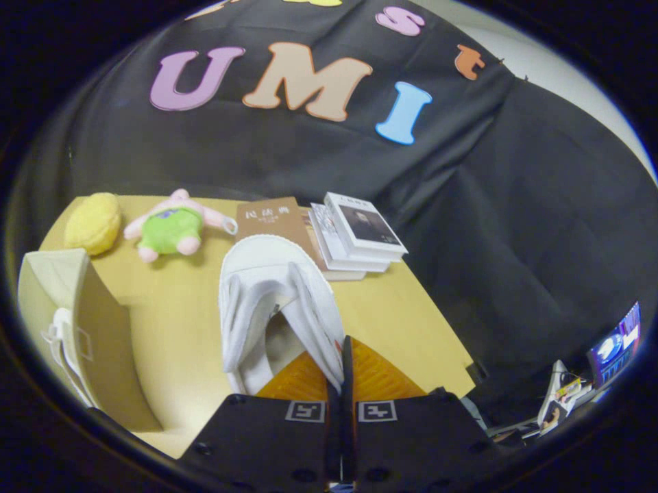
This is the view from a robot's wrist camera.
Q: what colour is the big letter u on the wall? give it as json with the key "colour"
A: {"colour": "purple"}
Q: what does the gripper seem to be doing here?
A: moving a white slipper, maybe into the box
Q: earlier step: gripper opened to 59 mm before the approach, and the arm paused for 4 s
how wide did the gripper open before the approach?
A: it opened to 59 mm.
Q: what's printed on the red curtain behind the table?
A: the curtain is black, with letters stuck on it
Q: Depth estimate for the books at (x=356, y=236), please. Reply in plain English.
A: The books at (x=356, y=236) lies at roughly 519 mm from the camera.
